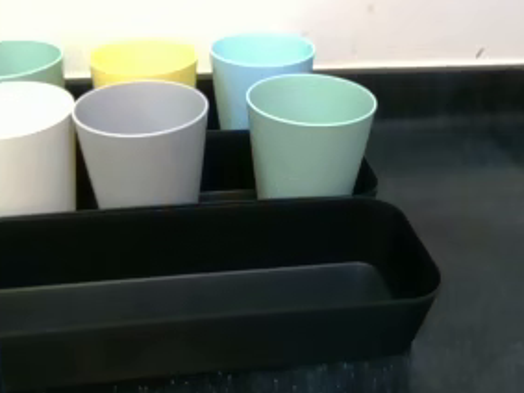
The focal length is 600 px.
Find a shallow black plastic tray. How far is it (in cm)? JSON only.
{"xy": [228, 180], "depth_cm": 41.3}
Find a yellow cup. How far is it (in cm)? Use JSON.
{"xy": [130, 60], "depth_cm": 42.1}
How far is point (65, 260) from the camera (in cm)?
32.7
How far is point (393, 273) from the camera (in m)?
0.335
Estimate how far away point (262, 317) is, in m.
0.264
